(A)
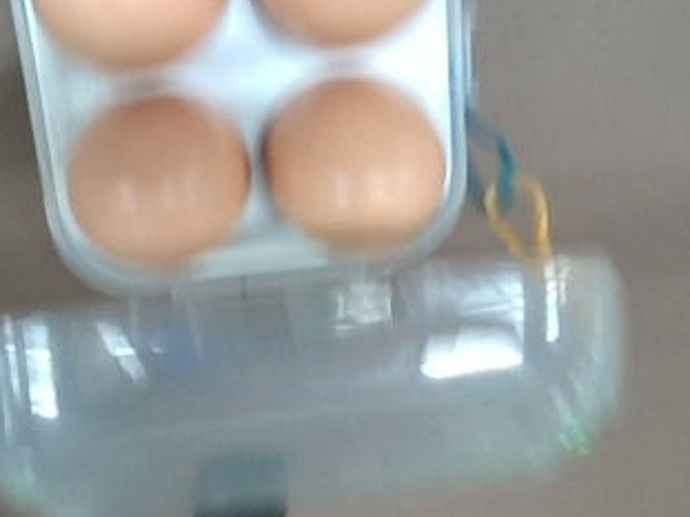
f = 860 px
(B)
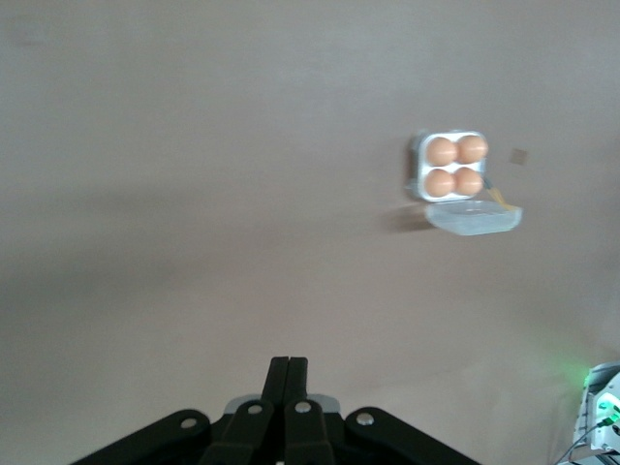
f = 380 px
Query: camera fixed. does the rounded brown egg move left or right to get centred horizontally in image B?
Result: left
